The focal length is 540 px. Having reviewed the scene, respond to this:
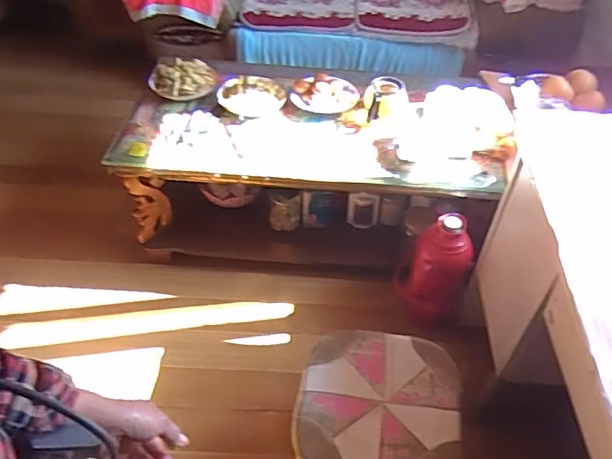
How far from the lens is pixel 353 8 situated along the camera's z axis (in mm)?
2426

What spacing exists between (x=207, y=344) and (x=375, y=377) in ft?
2.096

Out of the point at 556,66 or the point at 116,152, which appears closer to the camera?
the point at 116,152

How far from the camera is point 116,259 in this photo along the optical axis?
6.002 ft

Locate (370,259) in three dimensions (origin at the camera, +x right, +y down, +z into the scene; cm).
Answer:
(20.6, 9.6, 169.9)

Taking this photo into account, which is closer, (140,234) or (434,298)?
(434,298)

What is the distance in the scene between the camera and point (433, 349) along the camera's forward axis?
1.227 metres

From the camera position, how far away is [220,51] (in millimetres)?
2441

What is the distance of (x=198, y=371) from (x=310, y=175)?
0.651 m

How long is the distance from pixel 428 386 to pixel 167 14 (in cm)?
197.1

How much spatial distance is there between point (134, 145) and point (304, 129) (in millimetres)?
495

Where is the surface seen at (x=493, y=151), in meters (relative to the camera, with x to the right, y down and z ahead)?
(0.538, -0.223, 1.507)

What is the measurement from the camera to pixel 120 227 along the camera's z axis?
194.4cm

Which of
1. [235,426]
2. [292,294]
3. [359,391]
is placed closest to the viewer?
[359,391]

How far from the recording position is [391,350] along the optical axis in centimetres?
121.4

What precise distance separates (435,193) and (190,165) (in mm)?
698

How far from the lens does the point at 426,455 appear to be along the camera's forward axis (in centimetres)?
103.0

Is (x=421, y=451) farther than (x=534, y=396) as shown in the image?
No

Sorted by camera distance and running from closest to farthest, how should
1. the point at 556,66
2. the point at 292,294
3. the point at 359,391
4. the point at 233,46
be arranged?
the point at 359,391
the point at 292,294
the point at 556,66
the point at 233,46

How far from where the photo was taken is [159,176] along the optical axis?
1.588 m

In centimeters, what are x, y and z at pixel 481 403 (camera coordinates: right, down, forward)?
(51.8, 51.5, 155.8)

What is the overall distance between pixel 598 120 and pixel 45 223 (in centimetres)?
186.4

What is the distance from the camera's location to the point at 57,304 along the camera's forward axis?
1.742 meters
